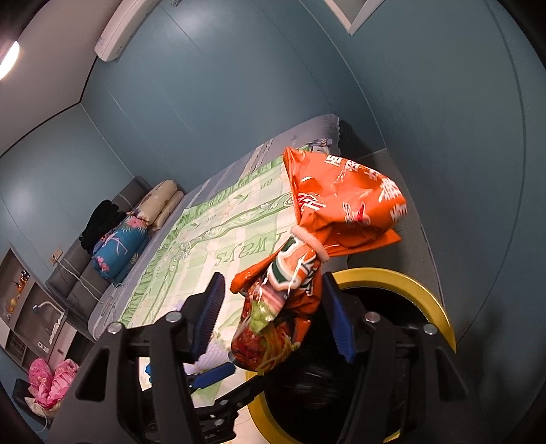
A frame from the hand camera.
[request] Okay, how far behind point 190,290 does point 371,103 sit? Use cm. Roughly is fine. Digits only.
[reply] 46
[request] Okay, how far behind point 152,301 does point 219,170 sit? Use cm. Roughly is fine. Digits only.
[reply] 123
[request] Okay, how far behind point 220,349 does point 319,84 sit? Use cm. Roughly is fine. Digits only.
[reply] 87
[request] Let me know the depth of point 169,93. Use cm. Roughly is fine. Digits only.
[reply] 152
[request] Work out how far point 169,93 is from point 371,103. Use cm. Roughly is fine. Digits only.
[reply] 172
